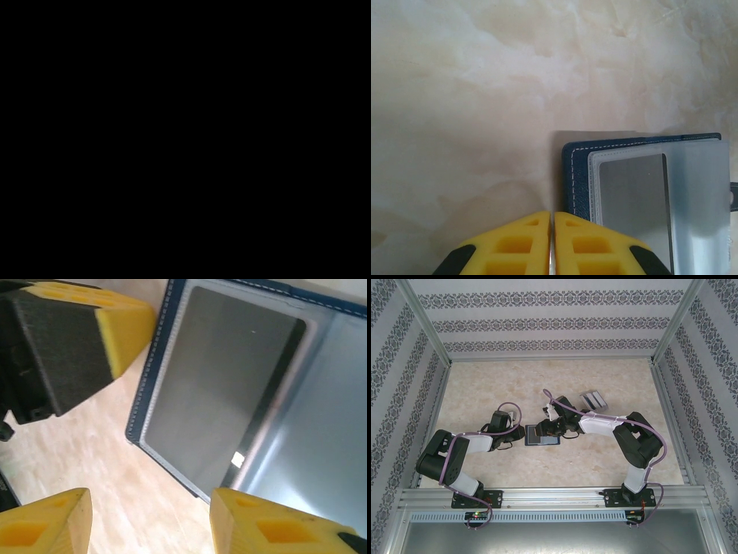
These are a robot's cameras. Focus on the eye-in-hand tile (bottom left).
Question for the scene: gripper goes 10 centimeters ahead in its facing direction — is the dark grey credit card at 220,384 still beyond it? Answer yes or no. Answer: No.
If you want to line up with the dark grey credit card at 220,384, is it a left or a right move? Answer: Right.
